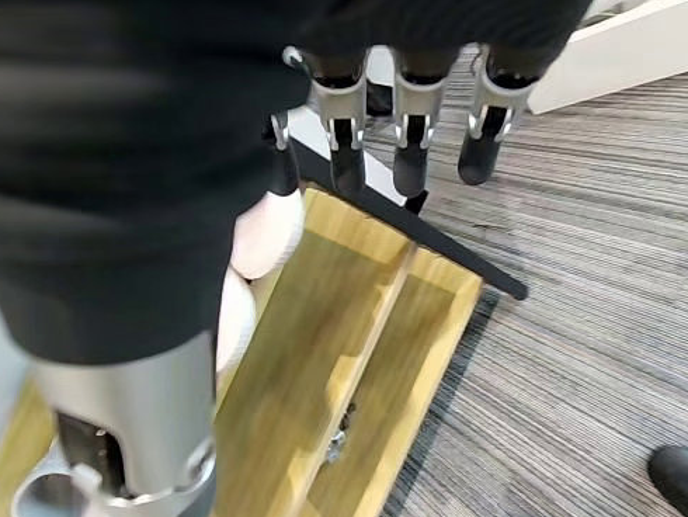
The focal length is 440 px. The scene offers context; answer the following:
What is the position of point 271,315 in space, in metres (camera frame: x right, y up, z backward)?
(-0.097, -0.076, -0.589)

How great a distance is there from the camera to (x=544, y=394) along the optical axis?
0.628 metres

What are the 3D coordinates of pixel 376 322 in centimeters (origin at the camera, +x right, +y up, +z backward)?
(3.7, -7.0, -48.7)

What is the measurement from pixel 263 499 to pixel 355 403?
226 millimetres

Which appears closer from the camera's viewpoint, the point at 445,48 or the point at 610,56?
the point at 445,48

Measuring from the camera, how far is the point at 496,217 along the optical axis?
29.83 inches

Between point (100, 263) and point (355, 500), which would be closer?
point (100, 263)

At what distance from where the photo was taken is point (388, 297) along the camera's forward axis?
0.487 m

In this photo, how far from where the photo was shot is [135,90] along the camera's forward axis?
0.044 meters

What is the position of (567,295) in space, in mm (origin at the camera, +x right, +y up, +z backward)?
(324, -54, -649)

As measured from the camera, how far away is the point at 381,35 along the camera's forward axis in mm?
68

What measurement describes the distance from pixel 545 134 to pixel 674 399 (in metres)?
0.435

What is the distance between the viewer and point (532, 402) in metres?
0.634

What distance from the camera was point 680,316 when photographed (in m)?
0.564

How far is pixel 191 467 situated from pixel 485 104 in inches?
4.68

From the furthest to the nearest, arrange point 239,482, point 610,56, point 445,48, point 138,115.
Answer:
point 610,56, point 239,482, point 445,48, point 138,115

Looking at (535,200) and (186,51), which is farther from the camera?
(535,200)

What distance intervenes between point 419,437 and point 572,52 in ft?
2.031

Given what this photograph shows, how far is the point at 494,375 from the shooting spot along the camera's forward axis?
67.7 centimetres

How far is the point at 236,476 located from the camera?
546 millimetres

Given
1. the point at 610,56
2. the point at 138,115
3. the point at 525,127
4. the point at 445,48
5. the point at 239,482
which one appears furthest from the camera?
the point at 525,127

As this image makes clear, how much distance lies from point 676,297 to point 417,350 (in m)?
0.334

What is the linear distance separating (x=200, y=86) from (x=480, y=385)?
71.1 centimetres
